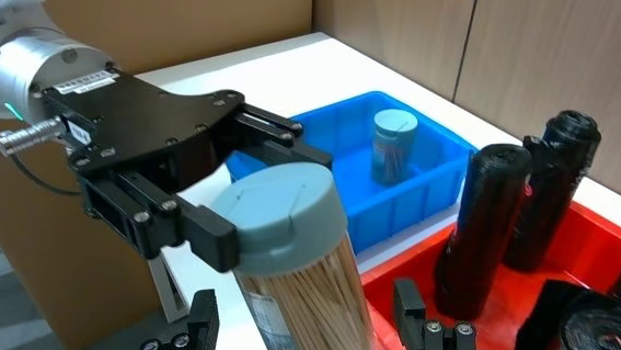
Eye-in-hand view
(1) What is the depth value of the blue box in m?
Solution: 0.555 metres
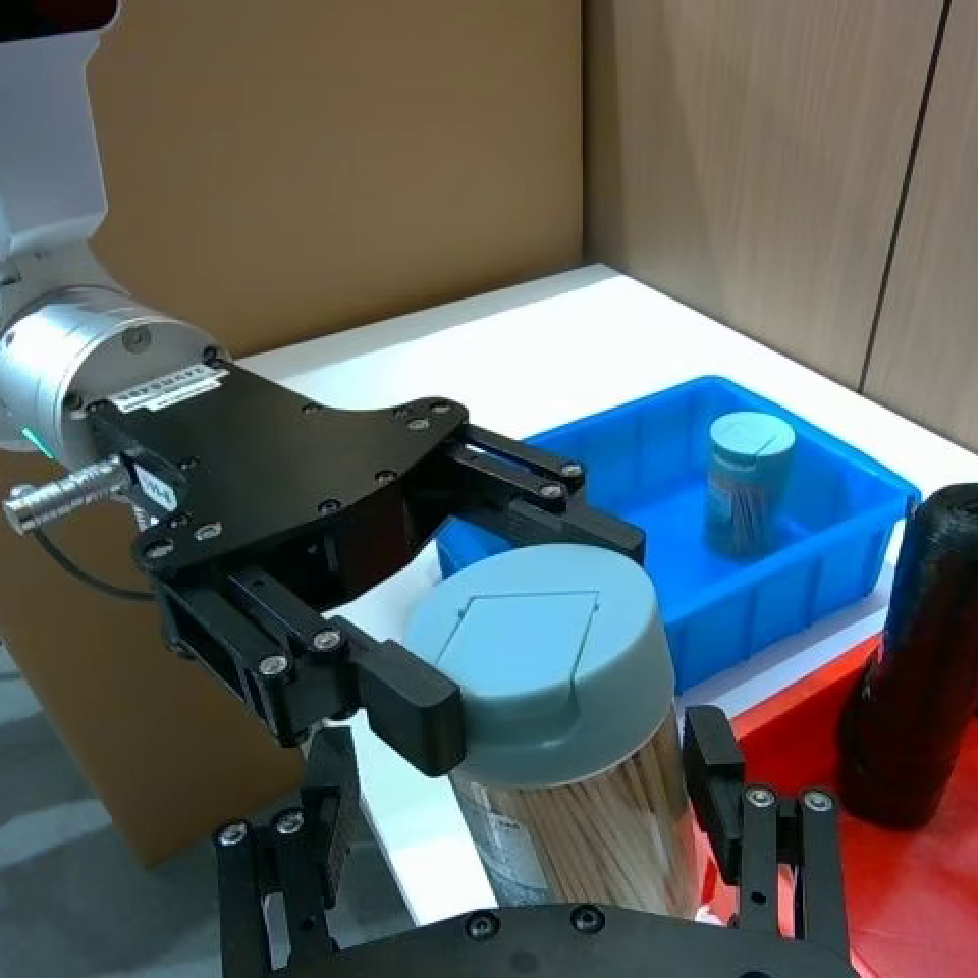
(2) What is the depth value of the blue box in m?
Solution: 0.397 metres
